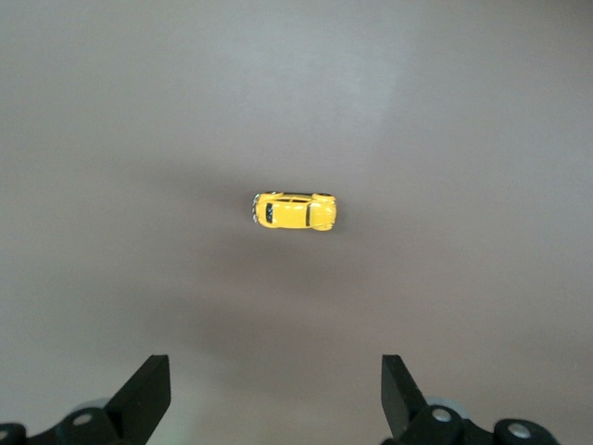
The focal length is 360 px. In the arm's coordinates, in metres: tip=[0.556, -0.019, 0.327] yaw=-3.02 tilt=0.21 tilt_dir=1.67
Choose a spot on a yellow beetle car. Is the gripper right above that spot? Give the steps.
Yellow beetle car: pixel (276, 209)
Where the gripper would land: (291, 205)
Gap right in the image ≈ -0.020 m
Gap up in the image ≈ -0.005 m
Image right, in the arm's axes = (cos(yaw), sin(yaw)) = (cos(-3.02), sin(-3.02)) = (-0.993, -0.121)
Image up, in the arm's axes = (-sin(yaw), cos(yaw)) = (0.121, -0.993)
Move = gap right · image right + gap up · image up = -0.020 · (-0.993, -0.121) + (-0.005) · (0.121, -0.993) = (0.019, 0.007) m
New position = tip + move = (0.556, -0.019) + (0.019, 0.007) = (0.575, -0.012) m
Distance to move = √(0.019² + 0.007²) = 0.02025 m
Lined up (within 0.02 m)? 0.02025 ≥ 0.02, so no
